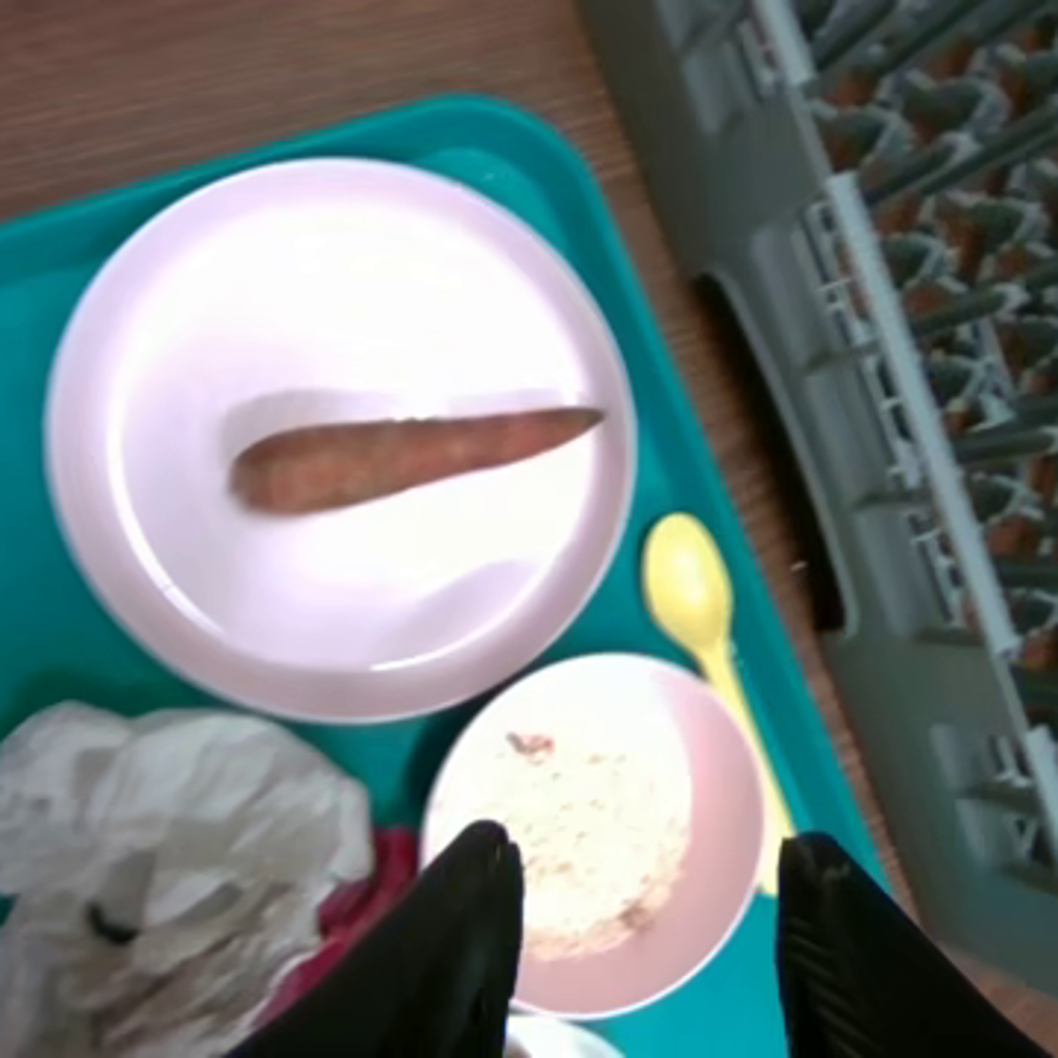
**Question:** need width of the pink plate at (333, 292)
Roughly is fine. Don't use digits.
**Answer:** nineteen centimetres

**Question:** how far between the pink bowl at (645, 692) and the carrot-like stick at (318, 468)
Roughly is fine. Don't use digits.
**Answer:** fourteen centimetres

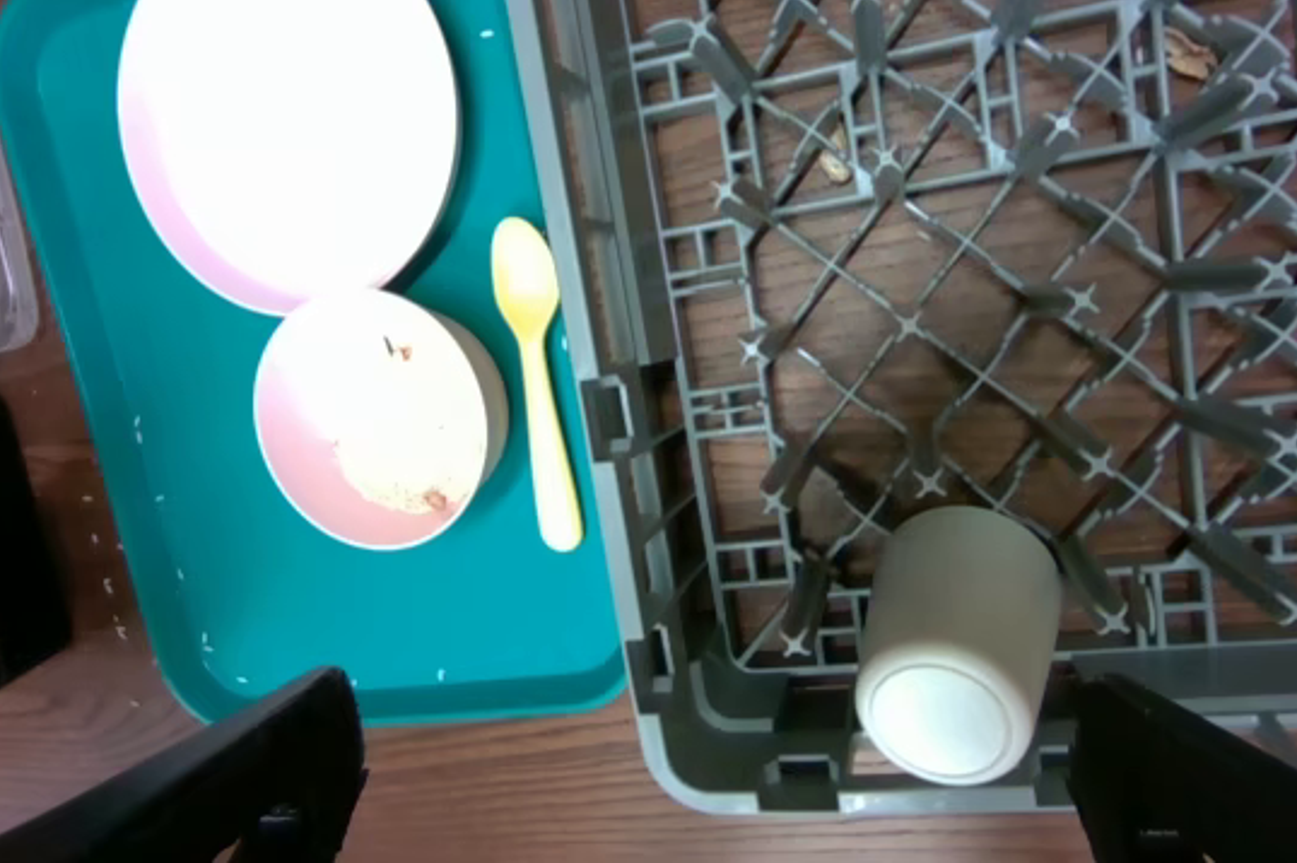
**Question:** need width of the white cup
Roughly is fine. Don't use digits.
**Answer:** six centimetres

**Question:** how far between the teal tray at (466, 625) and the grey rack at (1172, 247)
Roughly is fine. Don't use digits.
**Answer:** thirty-seven centimetres

